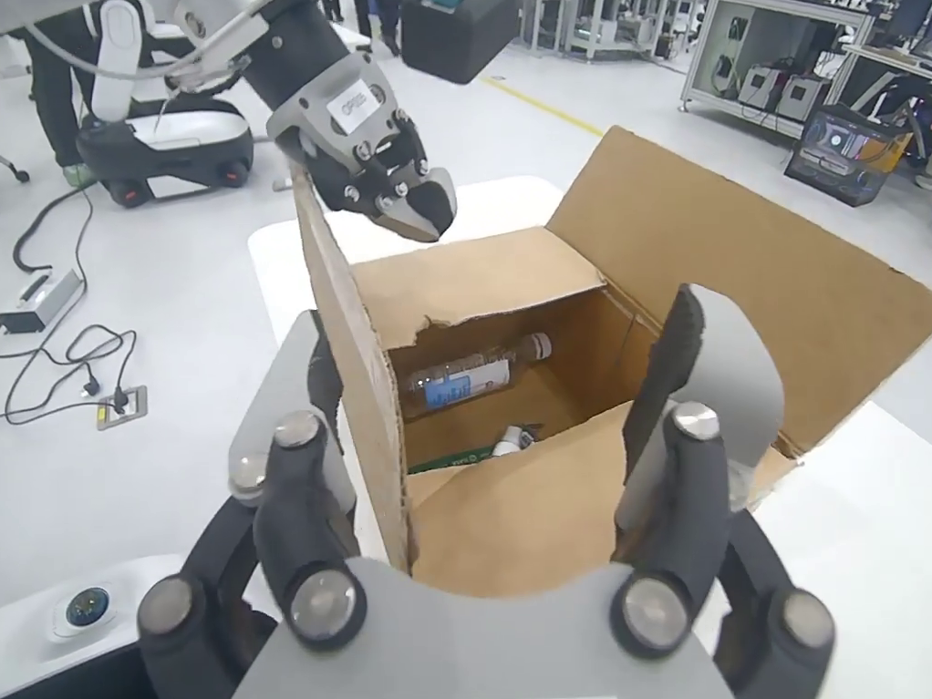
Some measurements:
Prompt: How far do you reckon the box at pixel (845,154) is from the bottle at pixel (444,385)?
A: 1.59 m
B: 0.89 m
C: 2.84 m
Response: C

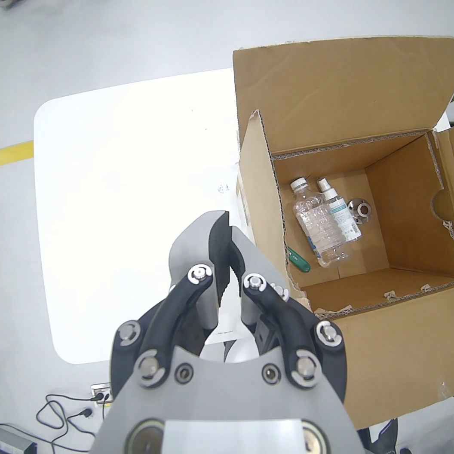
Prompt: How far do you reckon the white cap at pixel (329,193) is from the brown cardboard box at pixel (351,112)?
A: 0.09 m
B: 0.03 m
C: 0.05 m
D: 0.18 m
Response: D

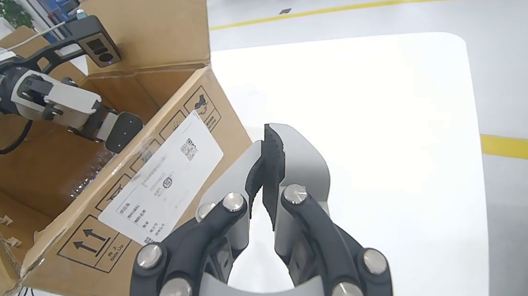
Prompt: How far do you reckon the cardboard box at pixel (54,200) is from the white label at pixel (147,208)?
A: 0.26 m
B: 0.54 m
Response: A

